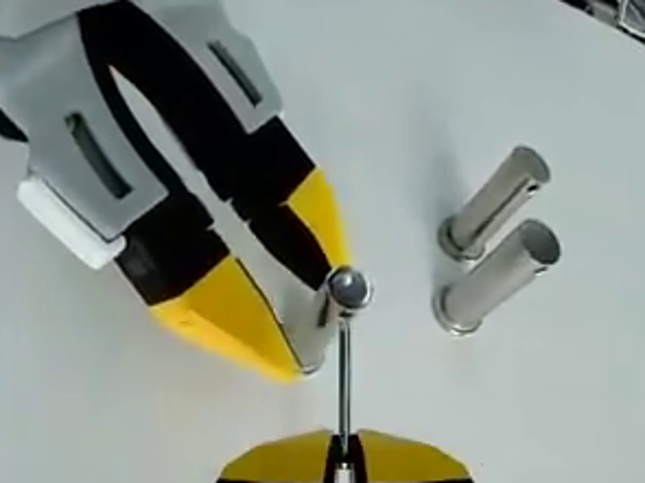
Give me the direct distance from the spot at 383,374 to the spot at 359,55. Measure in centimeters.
20.9 cm
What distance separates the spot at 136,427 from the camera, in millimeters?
147 mm
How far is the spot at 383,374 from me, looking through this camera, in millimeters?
183 mm
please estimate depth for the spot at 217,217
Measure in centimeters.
20.0 cm
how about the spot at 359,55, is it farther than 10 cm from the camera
yes
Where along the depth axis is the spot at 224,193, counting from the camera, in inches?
5.8 in
